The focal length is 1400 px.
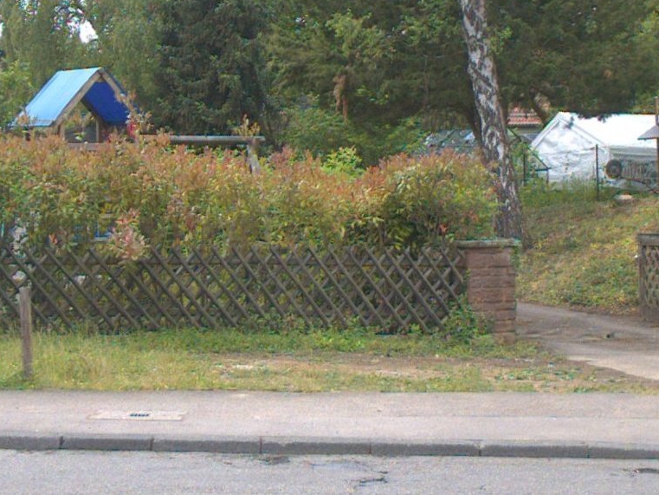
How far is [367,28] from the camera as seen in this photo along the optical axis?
2594cm

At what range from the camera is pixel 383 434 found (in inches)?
407

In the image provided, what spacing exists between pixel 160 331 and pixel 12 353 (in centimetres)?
272

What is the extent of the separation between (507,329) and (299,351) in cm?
269

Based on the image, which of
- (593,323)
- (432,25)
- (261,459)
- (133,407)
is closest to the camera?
(261,459)

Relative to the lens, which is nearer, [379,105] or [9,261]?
[9,261]

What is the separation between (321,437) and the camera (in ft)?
33.7

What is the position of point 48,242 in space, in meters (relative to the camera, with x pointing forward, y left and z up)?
(15.29, 3.10, 0.05)

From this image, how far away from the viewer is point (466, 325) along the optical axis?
1600 centimetres

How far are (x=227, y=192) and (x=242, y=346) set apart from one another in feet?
6.07

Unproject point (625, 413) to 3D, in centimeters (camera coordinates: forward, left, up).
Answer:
(1130, -236, -126)

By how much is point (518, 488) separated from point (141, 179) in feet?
24.2

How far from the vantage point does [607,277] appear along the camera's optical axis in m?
20.8

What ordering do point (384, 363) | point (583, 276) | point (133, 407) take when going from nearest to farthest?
point (133, 407) → point (384, 363) → point (583, 276)

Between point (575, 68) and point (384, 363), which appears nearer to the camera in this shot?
point (384, 363)

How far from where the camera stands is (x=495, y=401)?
1172 centimetres

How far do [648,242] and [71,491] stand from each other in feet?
38.5

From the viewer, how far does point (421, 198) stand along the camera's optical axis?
1654 cm

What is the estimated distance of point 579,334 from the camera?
17398 mm

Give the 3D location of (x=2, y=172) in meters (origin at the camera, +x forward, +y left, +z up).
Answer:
(14.81, 3.50, 0.76)

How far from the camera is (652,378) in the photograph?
13.9m

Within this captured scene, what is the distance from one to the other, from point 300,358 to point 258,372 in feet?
4.10

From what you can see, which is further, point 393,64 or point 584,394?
point 393,64
